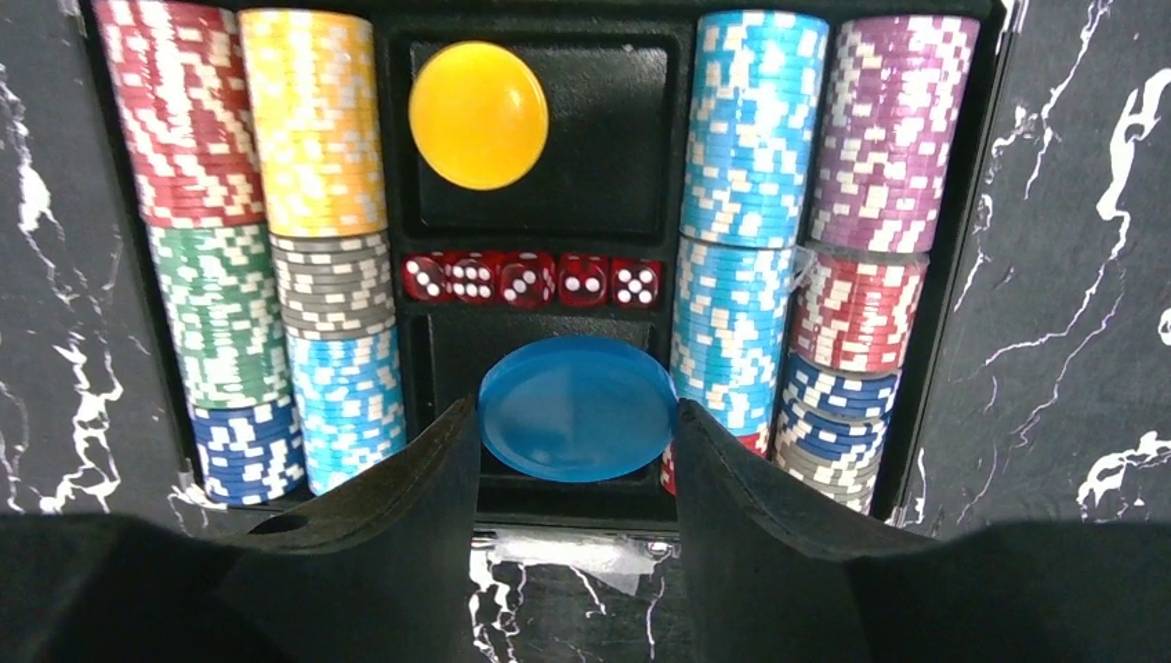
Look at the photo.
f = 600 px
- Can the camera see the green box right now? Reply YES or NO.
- NO.
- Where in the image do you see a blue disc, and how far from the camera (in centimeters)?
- [573, 388], 13.8 centimeters
